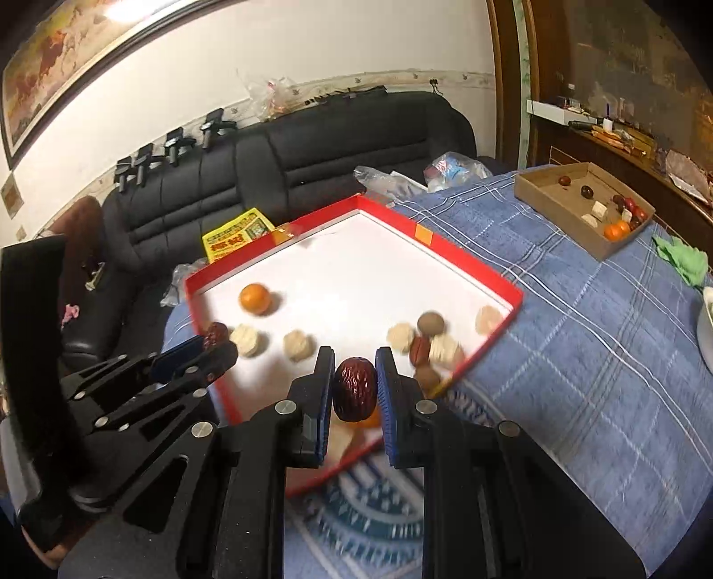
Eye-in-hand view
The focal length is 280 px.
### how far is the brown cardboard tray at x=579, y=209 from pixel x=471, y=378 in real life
The distance from pixel x=471, y=378 to the brown cardboard tray at x=579, y=209 is 40.4 cm.

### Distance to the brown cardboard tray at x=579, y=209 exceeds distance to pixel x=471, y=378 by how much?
Subtracting the depth of pixel x=471, y=378 from that of the brown cardboard tray at x=579, y=209 gives 14.6 cm.

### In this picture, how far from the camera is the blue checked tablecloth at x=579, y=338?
The camera sees the blue checked tablecloth at x=579, y=338 at a depth of 19.9 cm.

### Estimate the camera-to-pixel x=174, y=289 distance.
The distance between the lens and pixel x=174, y=289 is 92.3 cm.

